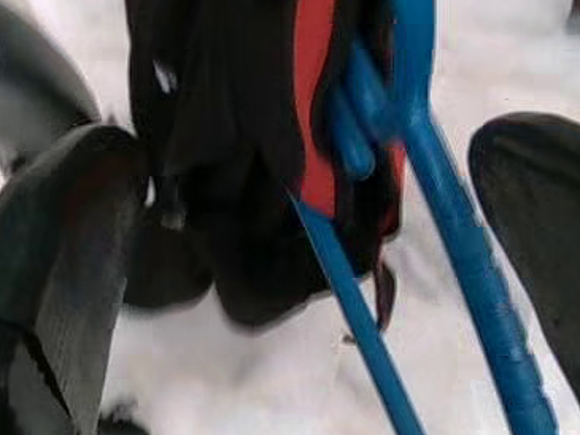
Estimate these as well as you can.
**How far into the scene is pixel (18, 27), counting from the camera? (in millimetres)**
390 mm.

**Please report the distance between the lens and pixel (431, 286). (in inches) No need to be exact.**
35 in.

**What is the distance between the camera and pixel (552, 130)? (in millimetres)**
90 mm.

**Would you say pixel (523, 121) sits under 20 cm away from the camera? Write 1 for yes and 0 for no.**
1

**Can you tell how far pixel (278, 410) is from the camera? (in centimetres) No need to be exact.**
81 cm.

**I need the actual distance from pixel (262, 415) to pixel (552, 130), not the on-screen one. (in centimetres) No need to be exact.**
77 cm.

